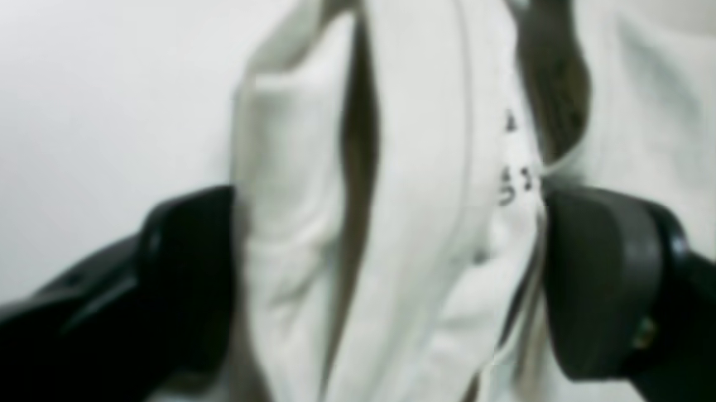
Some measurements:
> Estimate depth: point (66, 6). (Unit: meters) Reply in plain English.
The distance from the camera to point (66, 6) is 0.097m.
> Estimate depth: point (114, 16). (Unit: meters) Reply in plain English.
Point (114, 16) is at a depth of 0.102m.
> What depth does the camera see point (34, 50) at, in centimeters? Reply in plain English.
Relative to the camera, point (34, 50) sits at a depth of 9.4cm.
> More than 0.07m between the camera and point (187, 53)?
yes
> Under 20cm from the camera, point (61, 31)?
yes
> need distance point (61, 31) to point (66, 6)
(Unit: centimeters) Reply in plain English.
Point (66, 6) lies at a distance from point (61, 31) of about 0.5cm.
